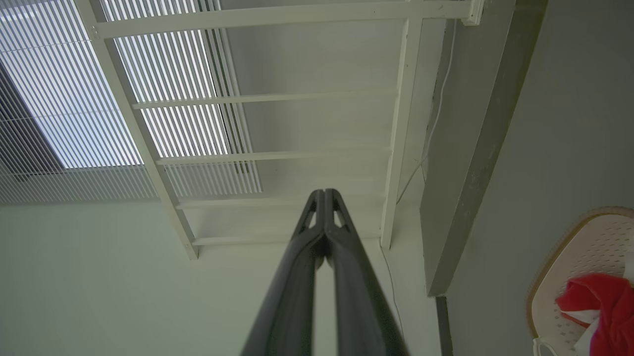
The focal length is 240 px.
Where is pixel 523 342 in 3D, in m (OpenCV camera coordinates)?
(0.510, 0.409, 0.569)

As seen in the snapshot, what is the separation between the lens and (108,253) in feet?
3.585

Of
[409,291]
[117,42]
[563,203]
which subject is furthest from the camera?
[409,291]

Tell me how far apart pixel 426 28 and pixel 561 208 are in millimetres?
660

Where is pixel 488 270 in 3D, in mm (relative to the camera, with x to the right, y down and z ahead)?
(509, 277, 707)

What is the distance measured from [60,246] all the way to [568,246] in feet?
5.863

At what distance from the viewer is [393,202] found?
2.954ft

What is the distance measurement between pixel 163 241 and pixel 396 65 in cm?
123.8

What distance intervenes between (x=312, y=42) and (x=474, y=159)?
2.092 feet

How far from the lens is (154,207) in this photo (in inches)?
45.76

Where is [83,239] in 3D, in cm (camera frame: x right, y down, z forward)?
(-112.1, 29.8, 112.1)

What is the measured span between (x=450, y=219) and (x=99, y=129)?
1.429m

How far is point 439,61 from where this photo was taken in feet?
2.762

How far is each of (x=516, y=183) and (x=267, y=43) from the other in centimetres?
85.9

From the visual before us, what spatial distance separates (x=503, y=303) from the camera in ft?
2.111

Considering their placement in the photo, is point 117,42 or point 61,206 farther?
point 61,206

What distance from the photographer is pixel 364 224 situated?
103.8 centimetres

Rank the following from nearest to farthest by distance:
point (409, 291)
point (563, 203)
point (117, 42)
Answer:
point (563, 203)
point (117, 42)
point (409, 291)

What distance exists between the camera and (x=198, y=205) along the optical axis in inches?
39.07

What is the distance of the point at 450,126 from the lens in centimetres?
76.2

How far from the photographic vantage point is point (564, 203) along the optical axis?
0.460 m

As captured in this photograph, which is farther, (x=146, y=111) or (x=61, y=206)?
(x=61, y=206)

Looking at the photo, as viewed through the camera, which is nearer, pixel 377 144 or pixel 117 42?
pixel 117 42
